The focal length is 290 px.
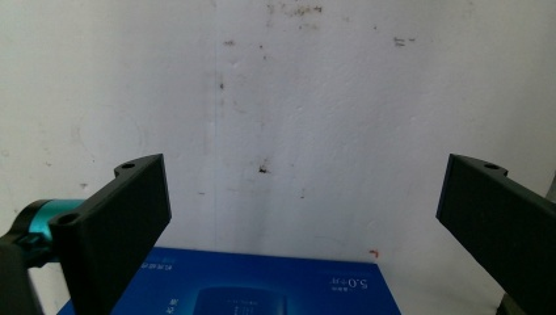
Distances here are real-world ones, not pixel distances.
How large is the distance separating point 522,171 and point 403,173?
4.17 inches

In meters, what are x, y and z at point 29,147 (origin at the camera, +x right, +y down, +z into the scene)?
(-0.205, -0.008, 0.232)

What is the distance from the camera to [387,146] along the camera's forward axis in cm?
23.7

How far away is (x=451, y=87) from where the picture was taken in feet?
0.730

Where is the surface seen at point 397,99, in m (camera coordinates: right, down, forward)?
(0.095, -0.046, 0.225)

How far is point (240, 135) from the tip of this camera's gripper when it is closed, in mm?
128

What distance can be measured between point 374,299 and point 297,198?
0.103m

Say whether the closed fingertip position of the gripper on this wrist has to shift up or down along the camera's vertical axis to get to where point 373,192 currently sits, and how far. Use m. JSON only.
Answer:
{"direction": "down", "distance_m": 0.023}

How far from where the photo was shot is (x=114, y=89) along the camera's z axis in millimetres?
219

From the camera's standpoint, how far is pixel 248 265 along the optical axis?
0.836 ft

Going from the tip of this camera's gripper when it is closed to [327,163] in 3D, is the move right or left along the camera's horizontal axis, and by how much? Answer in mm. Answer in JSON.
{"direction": "right", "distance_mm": 32}

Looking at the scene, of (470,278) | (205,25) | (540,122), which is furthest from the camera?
(470,278)

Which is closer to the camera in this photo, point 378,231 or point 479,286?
point 378,231

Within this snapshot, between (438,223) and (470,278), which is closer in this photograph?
(438,223)

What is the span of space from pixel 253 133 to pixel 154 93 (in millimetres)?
83

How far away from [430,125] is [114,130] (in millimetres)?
257

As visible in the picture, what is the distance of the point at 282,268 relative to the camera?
25.5 cm

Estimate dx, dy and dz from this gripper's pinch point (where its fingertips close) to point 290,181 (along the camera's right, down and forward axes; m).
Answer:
(0.001, 0.013, 0.133)

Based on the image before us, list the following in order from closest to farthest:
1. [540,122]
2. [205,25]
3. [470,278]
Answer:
[205,25], [540,122], [470,278]

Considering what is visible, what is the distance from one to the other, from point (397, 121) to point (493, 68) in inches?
3.19

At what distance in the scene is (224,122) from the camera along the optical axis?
0.229 m

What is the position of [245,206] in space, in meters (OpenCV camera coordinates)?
(-0.029, 0.044, 0.254)

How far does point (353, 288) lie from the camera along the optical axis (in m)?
0.240

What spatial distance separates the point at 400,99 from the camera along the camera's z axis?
225 mm

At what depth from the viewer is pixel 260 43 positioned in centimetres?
21.0

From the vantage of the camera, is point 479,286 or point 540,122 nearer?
point 540,122

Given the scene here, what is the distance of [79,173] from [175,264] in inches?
4.43
